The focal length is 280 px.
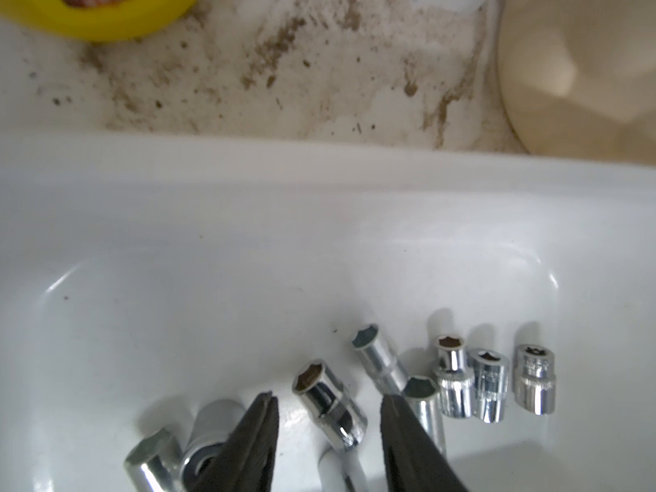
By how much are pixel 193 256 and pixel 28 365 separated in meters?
0.06

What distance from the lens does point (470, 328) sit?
12.6cm

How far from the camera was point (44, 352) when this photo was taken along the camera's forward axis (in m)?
0.09

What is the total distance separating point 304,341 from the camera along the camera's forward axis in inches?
4.26

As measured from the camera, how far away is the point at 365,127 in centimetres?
9.7

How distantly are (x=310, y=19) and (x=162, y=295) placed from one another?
98 mm

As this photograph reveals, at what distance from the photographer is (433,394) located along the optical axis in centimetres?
11.1

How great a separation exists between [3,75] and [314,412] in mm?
130

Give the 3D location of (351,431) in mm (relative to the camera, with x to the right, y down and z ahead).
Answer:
(9, 67, 105)

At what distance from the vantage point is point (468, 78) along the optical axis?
0.10m

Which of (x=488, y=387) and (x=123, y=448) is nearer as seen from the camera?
(x=123, y=448)

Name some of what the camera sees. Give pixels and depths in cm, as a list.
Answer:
- chrome socket [329,407]: 10.2 cm

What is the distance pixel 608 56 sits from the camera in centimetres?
7.1

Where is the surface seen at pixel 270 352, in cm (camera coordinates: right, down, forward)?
(-2.2, 3.9, 10.6)

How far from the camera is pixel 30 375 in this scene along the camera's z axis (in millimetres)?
88

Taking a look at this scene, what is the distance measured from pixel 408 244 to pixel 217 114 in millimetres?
81

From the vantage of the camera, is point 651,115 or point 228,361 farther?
point 228,361

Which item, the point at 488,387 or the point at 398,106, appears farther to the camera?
the point at 488,387
